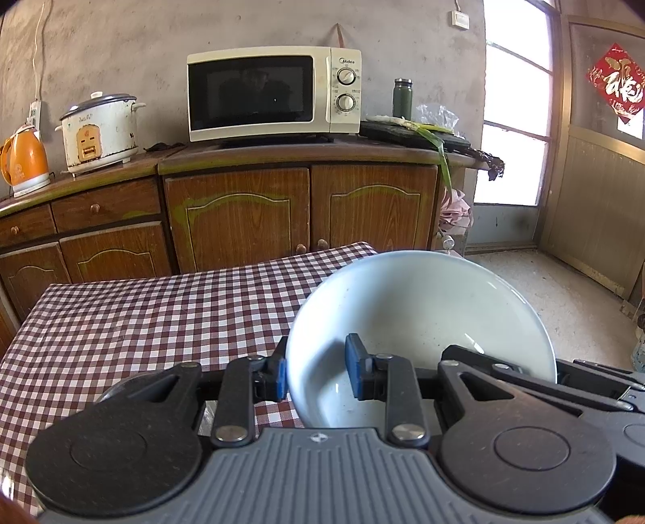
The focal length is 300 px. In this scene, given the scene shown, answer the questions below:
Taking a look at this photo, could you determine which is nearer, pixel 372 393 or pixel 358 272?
pixel 372 393

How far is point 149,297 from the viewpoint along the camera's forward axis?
1.772ft

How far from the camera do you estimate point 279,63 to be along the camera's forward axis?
23.75 inches

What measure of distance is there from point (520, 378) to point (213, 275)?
62.5 cm

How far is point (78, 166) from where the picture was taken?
2.040 ft

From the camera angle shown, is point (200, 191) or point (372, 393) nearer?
point (372, 393)

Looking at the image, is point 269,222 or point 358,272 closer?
point 358,272

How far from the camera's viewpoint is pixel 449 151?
2.576ft

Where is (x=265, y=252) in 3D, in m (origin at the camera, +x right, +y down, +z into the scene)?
(-0.146, -0.052, 0.770)

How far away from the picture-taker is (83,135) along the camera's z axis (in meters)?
0.578

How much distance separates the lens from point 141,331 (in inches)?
17.82

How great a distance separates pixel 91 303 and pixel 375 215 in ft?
2.409

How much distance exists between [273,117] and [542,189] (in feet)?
6.280

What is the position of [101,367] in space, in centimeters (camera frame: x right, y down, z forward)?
(-35.7, 15.4, 37.1)

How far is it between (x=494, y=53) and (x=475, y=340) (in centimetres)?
181.1

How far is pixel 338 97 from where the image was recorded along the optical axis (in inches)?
26.32

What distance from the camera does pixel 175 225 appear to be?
26.99 inches
